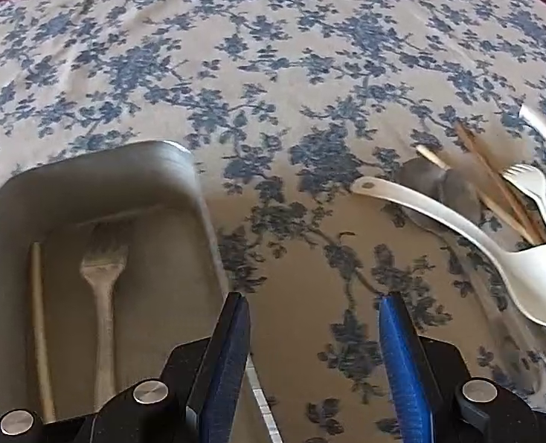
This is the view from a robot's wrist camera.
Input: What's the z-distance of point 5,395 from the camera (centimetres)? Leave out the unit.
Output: 17.7
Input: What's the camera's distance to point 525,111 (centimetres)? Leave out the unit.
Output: 34.5
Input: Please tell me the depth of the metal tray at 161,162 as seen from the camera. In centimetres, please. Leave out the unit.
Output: 25.4
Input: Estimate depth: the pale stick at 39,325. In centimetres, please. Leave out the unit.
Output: 23.2
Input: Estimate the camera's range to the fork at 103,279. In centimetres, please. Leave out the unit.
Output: 23.5
